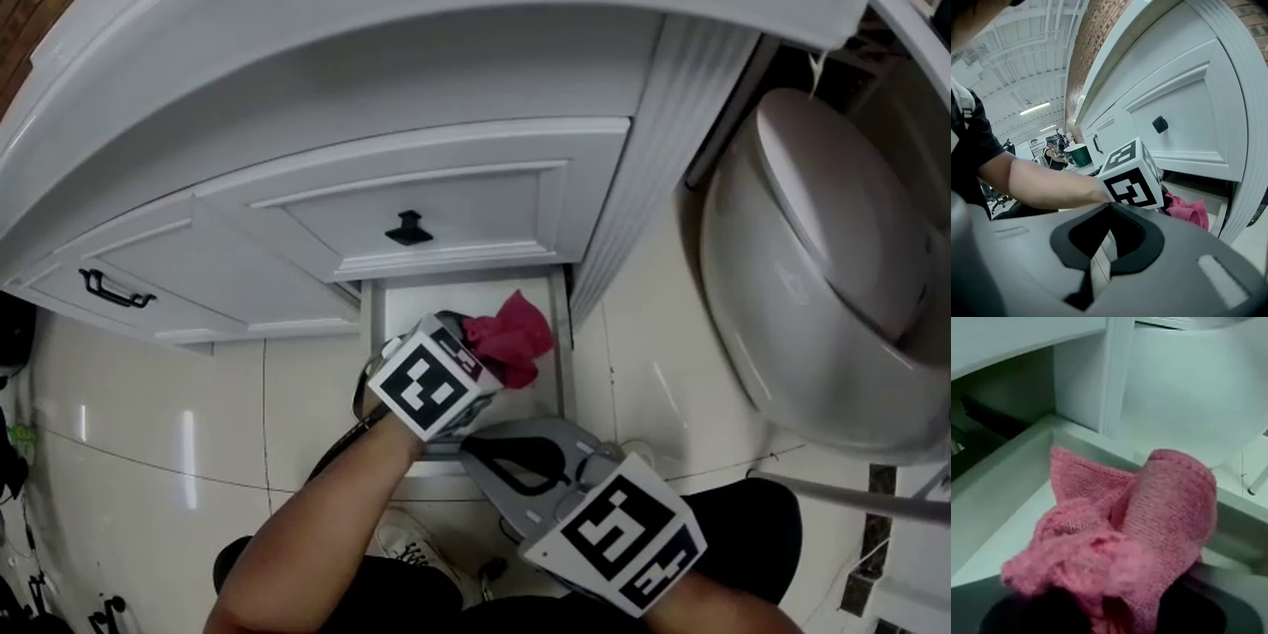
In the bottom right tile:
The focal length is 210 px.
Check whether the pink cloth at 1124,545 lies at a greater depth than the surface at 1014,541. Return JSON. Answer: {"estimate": false}
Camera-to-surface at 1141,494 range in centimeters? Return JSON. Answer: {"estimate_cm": 8.4}
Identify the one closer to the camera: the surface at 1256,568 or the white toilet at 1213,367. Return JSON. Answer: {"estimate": "surface at 1256,568"}
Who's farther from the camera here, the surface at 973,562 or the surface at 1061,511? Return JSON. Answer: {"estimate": "surface at 973,562"}
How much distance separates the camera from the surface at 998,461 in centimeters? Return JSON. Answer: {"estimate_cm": 13.3}
